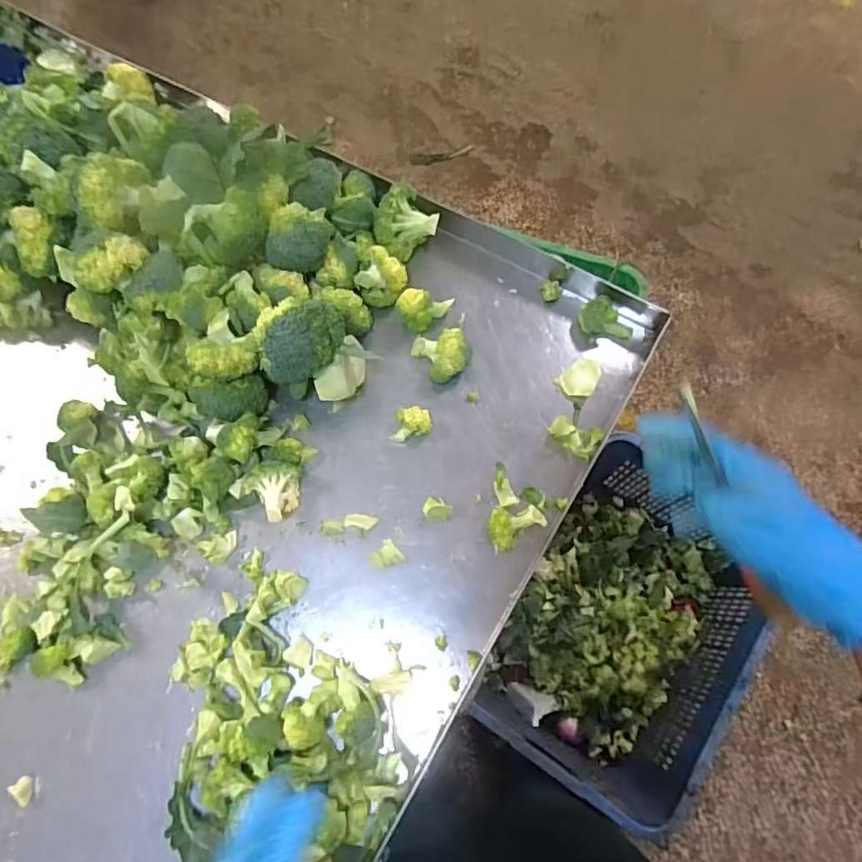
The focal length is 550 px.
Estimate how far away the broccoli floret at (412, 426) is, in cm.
50.5
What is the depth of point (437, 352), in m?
0.495
